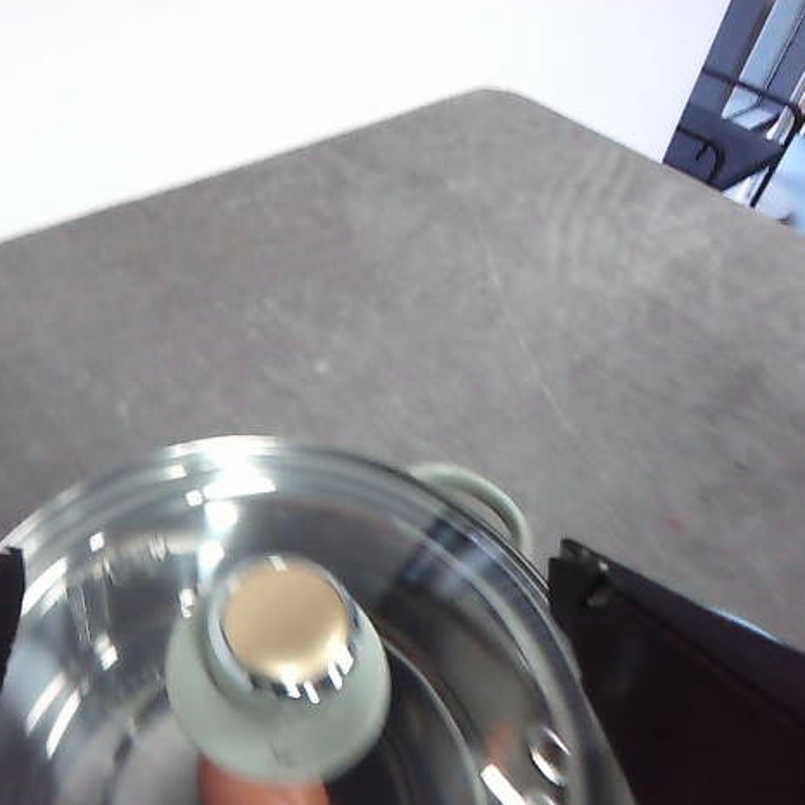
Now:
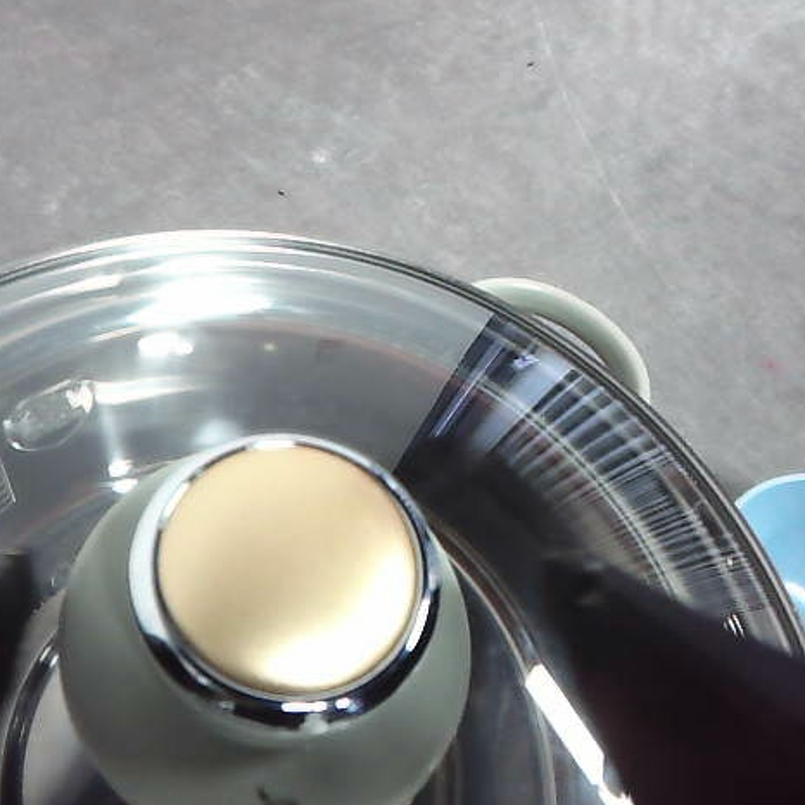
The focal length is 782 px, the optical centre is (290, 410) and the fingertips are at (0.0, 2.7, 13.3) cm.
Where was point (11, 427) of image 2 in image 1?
[113, 572]
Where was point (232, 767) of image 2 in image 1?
[264, 731]
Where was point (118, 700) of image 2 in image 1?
[203, 706]
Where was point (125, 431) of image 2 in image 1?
[188, 570]
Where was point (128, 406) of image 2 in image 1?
[190, 555]
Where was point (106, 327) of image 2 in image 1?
[181, 502]
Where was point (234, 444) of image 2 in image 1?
[262, 565]
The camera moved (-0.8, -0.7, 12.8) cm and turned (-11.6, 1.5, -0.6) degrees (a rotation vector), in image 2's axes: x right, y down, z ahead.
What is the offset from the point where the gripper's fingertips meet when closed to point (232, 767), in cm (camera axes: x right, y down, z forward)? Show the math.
Same point in image 1: (264, 731)
Lens distortion: small
With the camera's turn undone = (264, 731) rotated by (11.6, -1.5, 0.6) degrees = (243, 558)
Disparity in y = 558 − 767 = -209 px
Pixels from centre = 558 − 410 = 148 px
Depth = (focal length × move down − pixels from centre × move ahead) ÷ disparity = (782 × (-0.7) − 148 × 12.8) ÷ (-209) = (-547.4 − 1894.4) ÷ (-209) = -2441.8 ÷ (-209) = 11.7 cm
Right of the camera = (x − centre x) × depth ÷ focal length = (232 − 290) × 11.7 ÷ 782 = -0.9 cm
Down from the camera = (y − centre y) × depth ÷ focal length = (767 − 410) × 11.7 ÷ 782 = 5.3 cm
Offset = (right, down, depth) − fingertips = (-0.9, 5.3, 11.7) − (0.0, 2.7, 13.3) = (-0.9, 2.6, -1.6) cm
Is that point where the fingertips would close? no
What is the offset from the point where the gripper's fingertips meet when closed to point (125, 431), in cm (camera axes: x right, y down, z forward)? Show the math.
Same point in image 1: (188, 570)
Lens distortion: small
With the camera's turn undone = (188, 570) rotated by (11.6, -1.5, 0.6) degrees = (168, 409)
Disparity in x = 168 − 125 = 43 px
Pixels from centre = 168 − 290 = -122 px
Depth = (focal length × move right − pixels from centre × move ahead) ÷ disparity = (782 × (-0.8) − (-122) × 12.8) ÷ 43 = (-625.6 − (-1561.6)) ÷ 43 = 936 ÷ 43 = 21.8 cm
Right of the camera = (x − centre x) × depth ÷ focal length = (125 − 290) × 21.8 ÷ 782 = -4.6 cm
Down from the camera = (y − centre y) × depth ÷ focal length = (431 − 410) × 21.8 ÷ 782 = 0.6 cm
Offset = (right, down, depth) − fingertips = (-4.6, 0.6, 21.8) − (0.0, 2.7, 13.3) = (-4.6, -2.1, 8.5) cm
Is that point where the fingertips would close? no
